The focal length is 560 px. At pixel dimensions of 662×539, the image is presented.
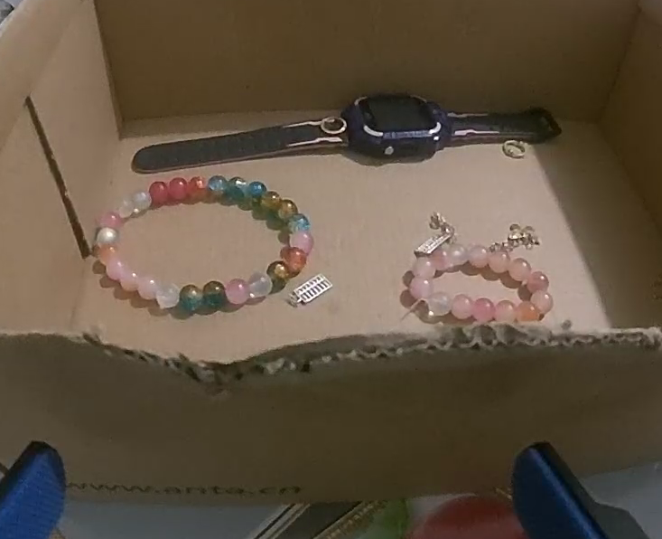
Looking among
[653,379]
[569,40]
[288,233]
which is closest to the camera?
[653,379]

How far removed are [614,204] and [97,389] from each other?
269 mm

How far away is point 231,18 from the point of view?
9.89 inches

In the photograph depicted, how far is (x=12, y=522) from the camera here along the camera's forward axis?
7.4cm

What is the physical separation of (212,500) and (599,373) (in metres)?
0.123

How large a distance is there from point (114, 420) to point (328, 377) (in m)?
0.047

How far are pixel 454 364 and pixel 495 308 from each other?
140mm

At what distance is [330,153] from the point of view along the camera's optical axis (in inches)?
10.89

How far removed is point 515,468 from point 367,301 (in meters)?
0.123

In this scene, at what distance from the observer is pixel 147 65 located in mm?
264

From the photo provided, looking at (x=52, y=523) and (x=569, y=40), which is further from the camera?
(x=569, y=40)

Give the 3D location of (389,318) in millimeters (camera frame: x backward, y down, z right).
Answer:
(-218, 19, 23)

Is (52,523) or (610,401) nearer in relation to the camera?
(52,523)

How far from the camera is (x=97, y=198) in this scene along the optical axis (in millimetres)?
238

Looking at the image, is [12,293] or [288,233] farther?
[288,233]

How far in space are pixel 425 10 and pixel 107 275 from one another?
198 mm

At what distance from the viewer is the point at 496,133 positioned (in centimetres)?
29.1

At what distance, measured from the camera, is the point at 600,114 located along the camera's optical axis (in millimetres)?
307

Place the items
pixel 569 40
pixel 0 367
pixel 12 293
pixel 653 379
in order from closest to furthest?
pixel 0 367, pixel 653 379, pixel 12 293, pixel 569 40

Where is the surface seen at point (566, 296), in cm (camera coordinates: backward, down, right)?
(-23.1, 1.1, 10.5)

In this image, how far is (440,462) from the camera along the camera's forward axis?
0.140 meters

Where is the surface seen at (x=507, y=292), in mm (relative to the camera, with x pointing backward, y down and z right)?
(-229, 9, 75)

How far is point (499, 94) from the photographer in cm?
29.7
